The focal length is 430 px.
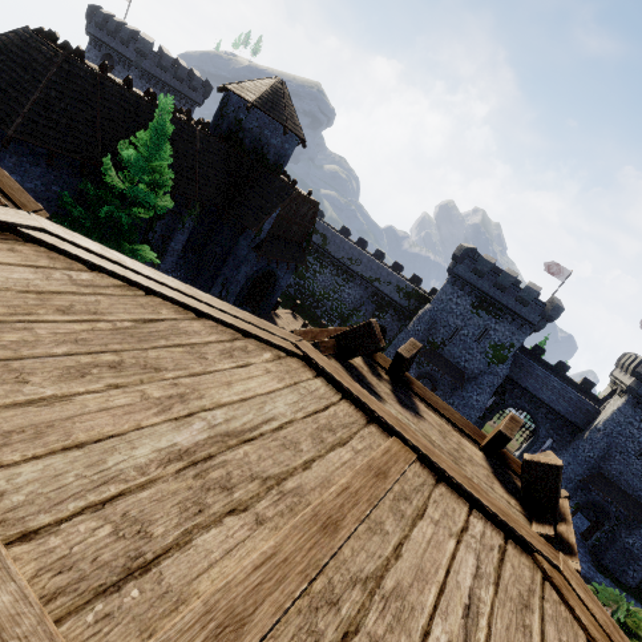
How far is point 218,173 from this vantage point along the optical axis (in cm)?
2569

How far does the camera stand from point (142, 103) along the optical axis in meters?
20.8

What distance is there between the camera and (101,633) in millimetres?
1175

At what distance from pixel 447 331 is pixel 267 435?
4555cm

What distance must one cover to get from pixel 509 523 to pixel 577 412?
156ft

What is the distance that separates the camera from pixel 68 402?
189 centimetres

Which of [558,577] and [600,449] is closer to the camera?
[558,577]

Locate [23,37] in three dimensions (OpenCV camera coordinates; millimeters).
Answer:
(-12145, -11435, 18124)

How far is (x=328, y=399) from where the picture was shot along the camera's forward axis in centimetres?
342

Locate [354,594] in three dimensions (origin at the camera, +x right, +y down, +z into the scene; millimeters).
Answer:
(146, 1219, 1803)

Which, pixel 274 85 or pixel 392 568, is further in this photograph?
pixel 274 85

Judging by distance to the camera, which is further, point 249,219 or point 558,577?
point 249,219

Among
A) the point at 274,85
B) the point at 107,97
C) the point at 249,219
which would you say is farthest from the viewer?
the point at 274,85

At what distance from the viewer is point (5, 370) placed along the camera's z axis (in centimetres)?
185

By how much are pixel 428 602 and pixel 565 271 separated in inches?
2150

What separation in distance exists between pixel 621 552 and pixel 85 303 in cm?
5063

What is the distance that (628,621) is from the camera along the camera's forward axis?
27.0 m

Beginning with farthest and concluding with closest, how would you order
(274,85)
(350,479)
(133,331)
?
(274,85) > (133,331) > (350,479)

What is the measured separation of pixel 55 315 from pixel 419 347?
130 inches

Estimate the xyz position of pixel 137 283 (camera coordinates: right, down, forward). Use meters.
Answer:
(-1.39, -0.27, 3.24)

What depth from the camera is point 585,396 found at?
1797 inches

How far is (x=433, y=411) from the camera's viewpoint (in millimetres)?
4539

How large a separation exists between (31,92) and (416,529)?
67.7ft
